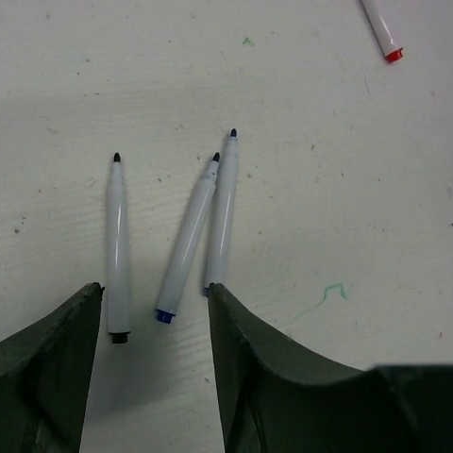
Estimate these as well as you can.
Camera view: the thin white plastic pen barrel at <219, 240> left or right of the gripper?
right
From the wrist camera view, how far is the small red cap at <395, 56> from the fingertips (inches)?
about 8.1 inches
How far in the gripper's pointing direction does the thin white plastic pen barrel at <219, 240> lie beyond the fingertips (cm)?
about 3.7 centimeters
